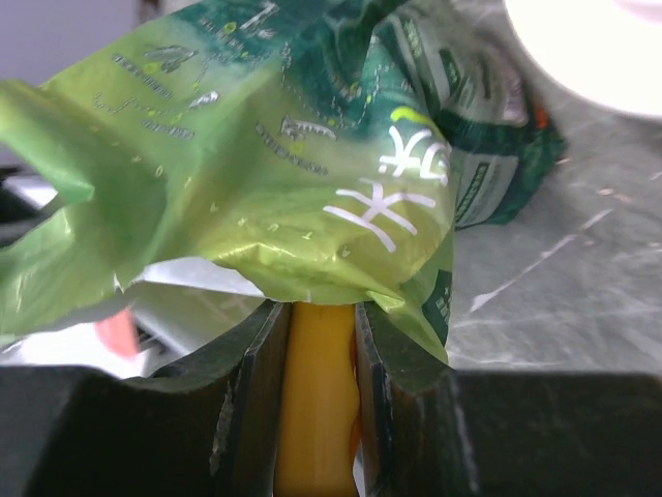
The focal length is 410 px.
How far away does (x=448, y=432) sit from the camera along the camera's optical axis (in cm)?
3.3

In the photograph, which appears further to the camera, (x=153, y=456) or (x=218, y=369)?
(x=218, y=369)

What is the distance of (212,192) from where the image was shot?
135mm

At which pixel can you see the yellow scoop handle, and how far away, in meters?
[316, 404], 0.101 meters

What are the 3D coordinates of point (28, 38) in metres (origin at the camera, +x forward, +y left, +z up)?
(0.488, 0.376, 0.251)

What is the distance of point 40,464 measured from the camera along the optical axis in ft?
0.097

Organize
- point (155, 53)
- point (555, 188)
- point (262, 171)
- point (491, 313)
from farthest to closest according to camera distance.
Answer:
point (491, 313), point (555, 188), point (155, 53), point (262, 171)

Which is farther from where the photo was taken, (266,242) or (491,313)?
(491,313)

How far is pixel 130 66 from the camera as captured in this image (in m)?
0.172

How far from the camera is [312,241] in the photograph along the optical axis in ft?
0.386

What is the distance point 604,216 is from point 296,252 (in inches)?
7.07

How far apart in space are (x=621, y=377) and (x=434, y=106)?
14.3 centimetres

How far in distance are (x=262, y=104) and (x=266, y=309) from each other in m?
0.081

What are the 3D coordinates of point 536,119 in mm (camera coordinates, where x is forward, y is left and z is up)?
(200, -98, 63)

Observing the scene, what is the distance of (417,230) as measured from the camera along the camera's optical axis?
0.440 feet

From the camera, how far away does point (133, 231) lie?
0.132 metres

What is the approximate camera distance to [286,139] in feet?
0.497

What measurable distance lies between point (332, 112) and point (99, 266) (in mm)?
100
